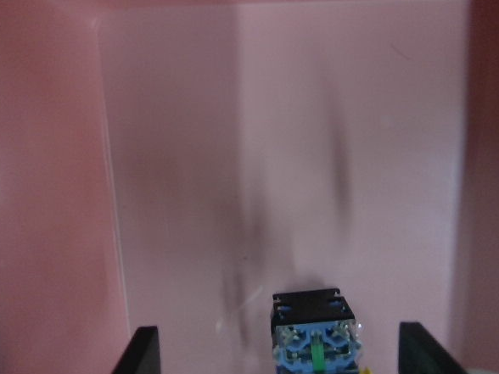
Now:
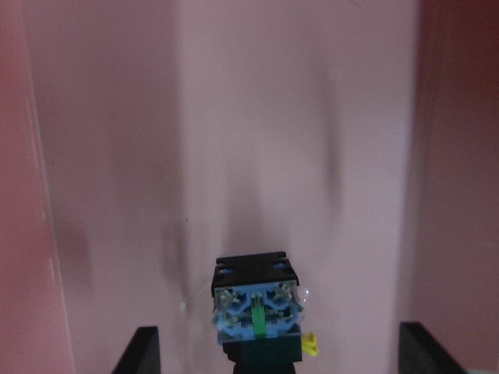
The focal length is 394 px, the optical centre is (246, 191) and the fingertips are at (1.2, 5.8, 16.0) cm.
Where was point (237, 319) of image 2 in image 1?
[297, 355]
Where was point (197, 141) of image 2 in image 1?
[256, 185]
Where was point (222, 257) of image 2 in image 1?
[278, 293]
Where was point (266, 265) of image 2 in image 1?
[323, 303]
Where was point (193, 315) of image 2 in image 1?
[250, 349]
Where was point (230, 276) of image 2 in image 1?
[289, 314]
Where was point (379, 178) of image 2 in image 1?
[431, 218]
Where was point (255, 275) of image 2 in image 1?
[314, 313]
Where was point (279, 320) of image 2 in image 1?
[338, 356]
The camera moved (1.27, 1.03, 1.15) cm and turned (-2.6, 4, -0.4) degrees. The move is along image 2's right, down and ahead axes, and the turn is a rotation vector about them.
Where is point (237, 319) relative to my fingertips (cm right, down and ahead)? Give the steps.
In image 1: (297, 355)
Lens distortion: small
Corrected for the turn = (297, 355) rotated by (2.6, -4, 0.4) degrees = (268, 334)
Shift in x = 268 - 237 = 31 px
Pixels from centre = 268 - 246 = 22 px
Depth = (focal length * move right - pixels from centre * move ahead) / shift = (394 * 1.27 - 22 * 1.15) / 31 = (500.38 - 25.3) / 31 = 475.08 / 31 = 15.3 cm
Right of the camera = (x - centre x) * depth / focal length = (237 - 246) * 15.3 / 394 = -0.3 cm
Down from the camera = (y - centre y) * depth / focal length = (319 - 191) * 15.3 / 394 = 5.0 cm
From the fingertips = (right, down, depth) - fingertips = (-0.3, 5.0, 15.3) - (1.2, 5.8, 16.0) = (-1.5, -0.8, -0.7) cm
Between the fingers? yes
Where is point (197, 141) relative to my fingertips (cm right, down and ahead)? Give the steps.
In image 1: (256, 185)
Lens distortion: small
Corrected for the turn = (256, 185) rotated by (2.6, -4, 0.4) degrees = (229, 167)
Shift in x = 229 - 197 = 32 px
Pixels from centre = 229 - 246 = -17 px
Depth = (focal length * move right - pixels from centre * move ahead) / shift = (394 * 1.27 - (-17) * 1.15) / 32 = (500.38 - (-19.55)) / 32 = 519.93 / 32 = 16.2 cm
Right of the camera = (x - centre x) * depth / focal length = (197 - 246) * 16.2 / 394 = -2.0 cm
Down from the camera = (y - centre y) * depth / focal length = (141 - 191) * 16.2 / 394 = -2.1 cm
From the fingertips = (right, down, depth) - fingertips = (-2.0, -2.1, 16.2) - (1.2, 5.8, 16.0) = (-3.2, -7.9, 0.2) cm
Between the fingers? no
